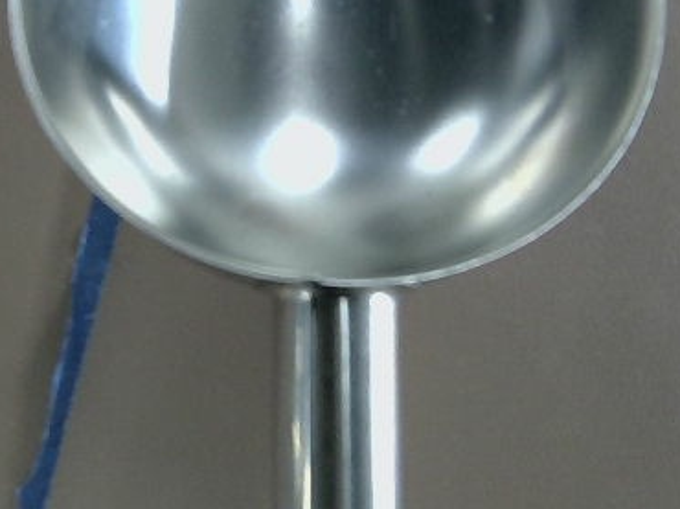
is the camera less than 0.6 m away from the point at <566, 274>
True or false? true
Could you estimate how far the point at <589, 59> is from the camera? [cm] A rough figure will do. Roughly 16 cm.
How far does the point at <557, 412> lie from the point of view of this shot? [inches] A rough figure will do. Estimated at 10 in.
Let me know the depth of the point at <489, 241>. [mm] Roughly 147 mm.
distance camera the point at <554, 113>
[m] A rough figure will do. The depth is 0.16 m.
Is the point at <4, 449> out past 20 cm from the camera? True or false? true
